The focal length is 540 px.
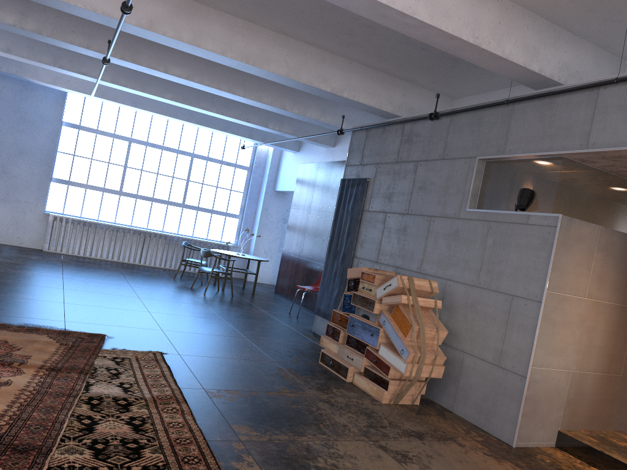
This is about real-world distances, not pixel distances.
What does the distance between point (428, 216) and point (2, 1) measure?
6.18m

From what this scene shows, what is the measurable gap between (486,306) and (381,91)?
3.65 meters

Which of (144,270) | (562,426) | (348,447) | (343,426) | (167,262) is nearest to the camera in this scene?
(348,447)

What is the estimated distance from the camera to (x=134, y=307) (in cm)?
786

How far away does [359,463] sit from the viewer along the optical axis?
152 inches

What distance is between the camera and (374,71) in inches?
298

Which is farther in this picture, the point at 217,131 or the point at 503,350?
the point at 217,131

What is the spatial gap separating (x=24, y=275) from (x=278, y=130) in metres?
5.30

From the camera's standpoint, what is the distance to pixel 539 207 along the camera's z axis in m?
5.23

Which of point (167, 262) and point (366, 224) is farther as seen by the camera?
point (167, 262)

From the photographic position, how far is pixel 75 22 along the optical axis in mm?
7458

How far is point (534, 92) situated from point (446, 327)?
259 cm

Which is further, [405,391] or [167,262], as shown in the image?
[167,262]

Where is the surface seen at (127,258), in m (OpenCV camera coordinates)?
(-5.05, 0.28, 13.11)

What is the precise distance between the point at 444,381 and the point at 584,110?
3.03 m

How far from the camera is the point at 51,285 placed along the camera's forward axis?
8.30 meters

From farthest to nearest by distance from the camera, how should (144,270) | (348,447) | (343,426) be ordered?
1. (144,270)
2. (343,426)
3. (348,447)

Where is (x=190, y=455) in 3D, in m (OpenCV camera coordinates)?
(-0.92, 1.31, 3.41)

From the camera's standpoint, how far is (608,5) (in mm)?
4687

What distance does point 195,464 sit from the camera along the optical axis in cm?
331

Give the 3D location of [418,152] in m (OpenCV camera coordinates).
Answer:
(1.06, -1.22, 7.00)

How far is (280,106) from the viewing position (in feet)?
29.3

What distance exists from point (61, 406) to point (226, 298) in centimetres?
680
